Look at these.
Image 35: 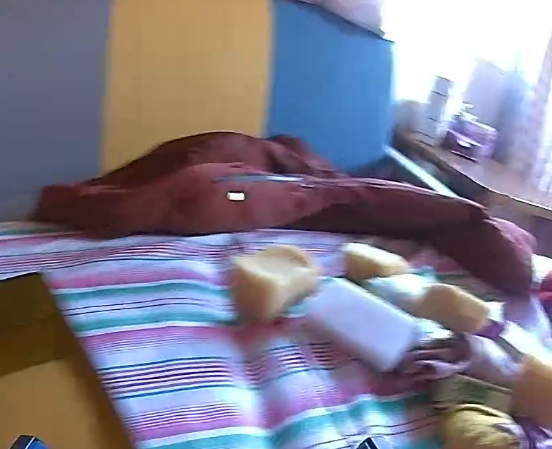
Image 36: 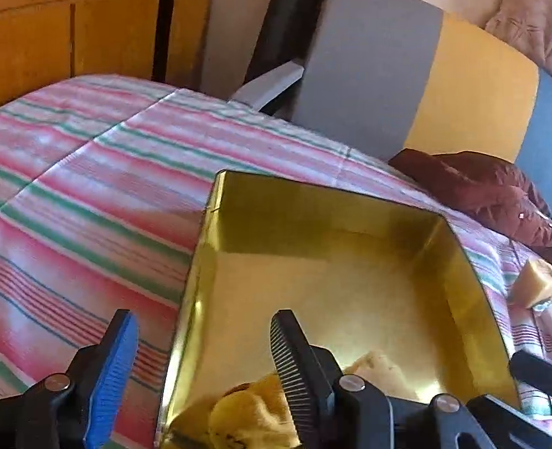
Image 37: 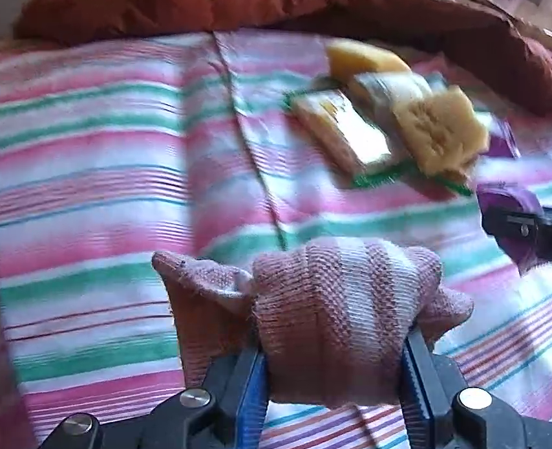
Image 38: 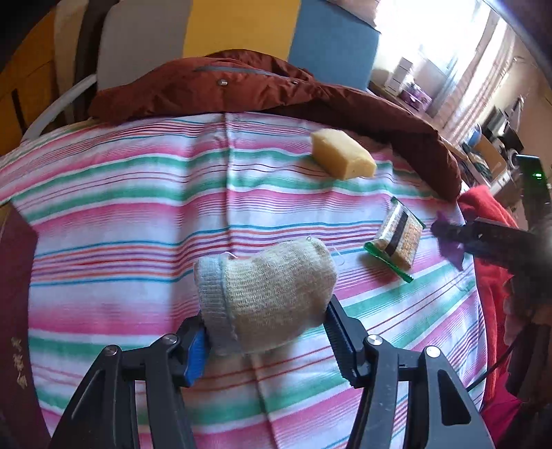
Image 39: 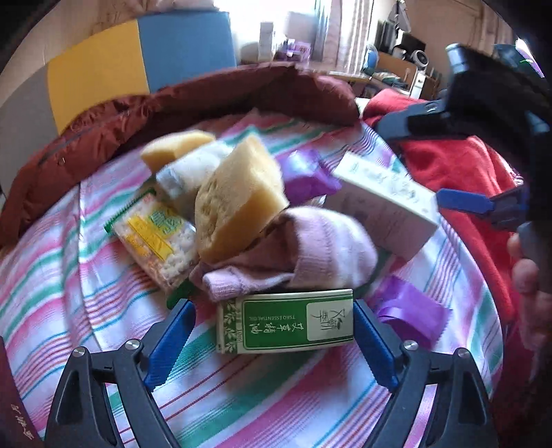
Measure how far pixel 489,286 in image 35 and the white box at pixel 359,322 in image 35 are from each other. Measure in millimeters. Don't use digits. three hundred thirty-five millimetres
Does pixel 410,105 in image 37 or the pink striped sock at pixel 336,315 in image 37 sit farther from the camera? pixel 410,105 in image 37
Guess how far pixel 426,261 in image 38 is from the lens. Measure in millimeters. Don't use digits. two hundred thirteen millimetres
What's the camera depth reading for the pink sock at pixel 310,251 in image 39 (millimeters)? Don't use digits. one hundred two millimetres
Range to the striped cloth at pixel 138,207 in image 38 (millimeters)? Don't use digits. one hundred fifty-five millimetres
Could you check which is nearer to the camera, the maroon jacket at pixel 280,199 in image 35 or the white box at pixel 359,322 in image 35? the white box
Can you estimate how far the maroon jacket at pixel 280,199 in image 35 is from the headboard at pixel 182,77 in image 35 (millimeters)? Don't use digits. five hundred forty-nine millimetres
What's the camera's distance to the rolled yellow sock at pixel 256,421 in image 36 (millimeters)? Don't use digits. one hundred fifty-two millimetres
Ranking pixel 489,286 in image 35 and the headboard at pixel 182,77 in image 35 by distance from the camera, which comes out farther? the headboard at pixel 182,77 in image 35
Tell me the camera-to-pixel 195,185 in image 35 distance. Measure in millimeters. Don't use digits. four hundred sixty-five millimetres
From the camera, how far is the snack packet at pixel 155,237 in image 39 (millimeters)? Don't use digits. one hundred thirty-nine millimetres
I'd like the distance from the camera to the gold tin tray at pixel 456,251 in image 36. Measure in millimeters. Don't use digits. three hundred thirty-eight millimetres
